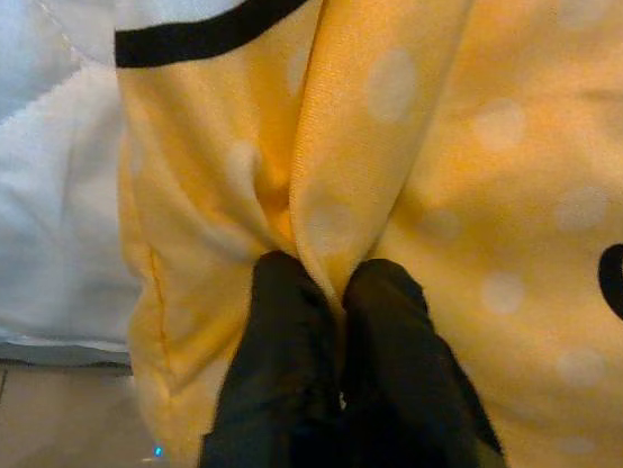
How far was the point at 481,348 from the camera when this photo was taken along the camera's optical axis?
4.14 inches

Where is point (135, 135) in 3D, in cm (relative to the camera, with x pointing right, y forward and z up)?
(-3.4, 8.7, 1.9)

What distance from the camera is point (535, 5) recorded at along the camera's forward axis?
3.16 inches

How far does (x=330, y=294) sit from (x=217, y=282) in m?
0.03

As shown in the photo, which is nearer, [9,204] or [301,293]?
[301,293]

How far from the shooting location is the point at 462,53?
0.273 ft

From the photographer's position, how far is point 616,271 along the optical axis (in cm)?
10.0

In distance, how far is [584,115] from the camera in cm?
8.8

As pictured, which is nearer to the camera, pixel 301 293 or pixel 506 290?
pixel 301 293

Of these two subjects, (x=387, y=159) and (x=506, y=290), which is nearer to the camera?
(x=387, y=159)

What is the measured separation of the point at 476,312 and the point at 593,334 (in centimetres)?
2.5

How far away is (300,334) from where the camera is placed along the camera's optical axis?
0.07 metres

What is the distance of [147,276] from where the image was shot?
10.7 cm

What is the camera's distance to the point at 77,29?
0.331 feet

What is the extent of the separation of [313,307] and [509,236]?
0.05 meters

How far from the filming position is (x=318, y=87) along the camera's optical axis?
75 mm

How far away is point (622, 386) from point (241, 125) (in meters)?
0.10

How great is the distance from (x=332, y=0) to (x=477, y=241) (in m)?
0.06

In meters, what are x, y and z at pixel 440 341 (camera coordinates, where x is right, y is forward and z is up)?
(0.020, 0.072, -0.017)

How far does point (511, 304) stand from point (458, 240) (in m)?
0.02

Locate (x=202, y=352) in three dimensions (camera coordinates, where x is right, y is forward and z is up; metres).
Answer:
(-0.027, 0.113, -0.030)
